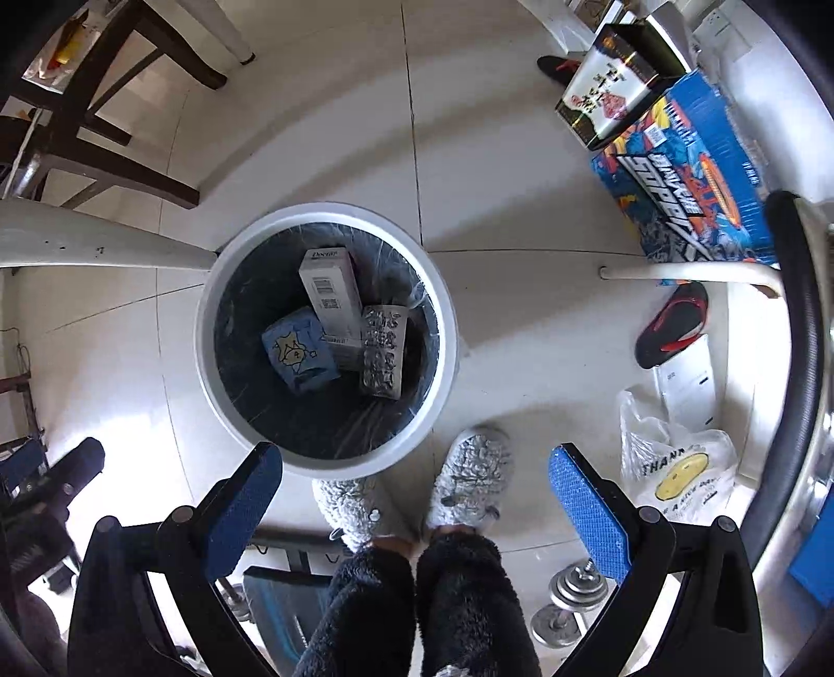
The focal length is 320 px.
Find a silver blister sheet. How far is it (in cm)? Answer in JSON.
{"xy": [383, 352], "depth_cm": 37.9}
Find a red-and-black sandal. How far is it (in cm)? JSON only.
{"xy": [673, 323], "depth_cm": 46.6}
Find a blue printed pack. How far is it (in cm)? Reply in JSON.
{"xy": [300, 349], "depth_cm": 36.1}
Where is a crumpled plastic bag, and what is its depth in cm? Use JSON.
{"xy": [678, 469], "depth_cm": 41.2}
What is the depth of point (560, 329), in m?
0.500
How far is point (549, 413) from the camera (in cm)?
51.6
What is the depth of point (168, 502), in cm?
59.1
